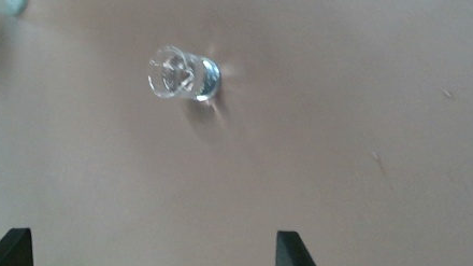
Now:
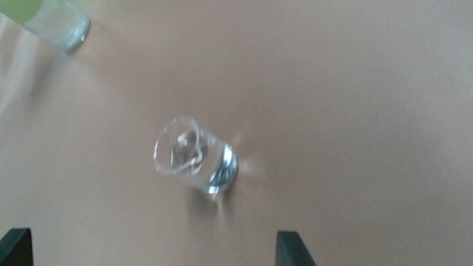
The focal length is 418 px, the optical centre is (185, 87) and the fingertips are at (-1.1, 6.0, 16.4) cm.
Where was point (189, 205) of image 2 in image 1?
[188, 114]
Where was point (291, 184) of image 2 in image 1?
[268, 73]
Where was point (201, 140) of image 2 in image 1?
[188, 62]
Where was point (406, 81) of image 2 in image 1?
out of view
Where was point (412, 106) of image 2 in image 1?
out of view
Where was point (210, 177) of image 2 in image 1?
[200, 88]
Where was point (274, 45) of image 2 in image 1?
out of view
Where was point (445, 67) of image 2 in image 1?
out of view
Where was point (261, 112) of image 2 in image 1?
[225, 22]
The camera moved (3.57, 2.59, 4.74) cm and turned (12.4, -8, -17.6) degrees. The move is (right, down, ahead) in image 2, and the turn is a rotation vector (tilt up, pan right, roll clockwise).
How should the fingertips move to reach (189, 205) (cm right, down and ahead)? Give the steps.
Same point in image 1: (188, 114)
Lens distortion: small
With the camera's turn undone = (188, 114) rotated by (-12.4, 8, 17.6) degrees = (224, 216)
Parallax in x = 224 - 189 = 35 px
Pixels from centre = 224 - 185 = 39 px
Depth = (focal length · move right - pixels from centre · move ahead) / parallax = (418 · 3.57 - 39 · 4.74) / 35 = (1492.26 - 184.86) / 35 = 1307.4 / 35 = 37.4 cm
Right of the camera = (x - centre x) · depth / focal length = (189 - 185) · 37.4 / 418 = 0.4 cm
Down from the camera = (y - centre y) · depth / focal length = (205 - 87) · 37.4 / 418 = 10.6 cm
Offset = (right, down, depth) - fingertips = (0.4, 10.6, 37.4) - (-1.1, 6.0, 16.4) = (1.5, 4.6, 21.0) cm
Between the fingers? no
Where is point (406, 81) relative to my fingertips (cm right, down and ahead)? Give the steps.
Same point in image 1: out of view, so can't triangulate
Depth by eye ≈ 29.7 cm
Right of the camera ≈ 15.9 cm
Down from the camera ≈ -0.5 cm
Offset = (right, down, depth) - fingertips = (15.9, -0.5, 29.7) - (-1.1, 6.0, 16.4) = (17.0, -6.5, 13.3) cm
Between the fingers? no
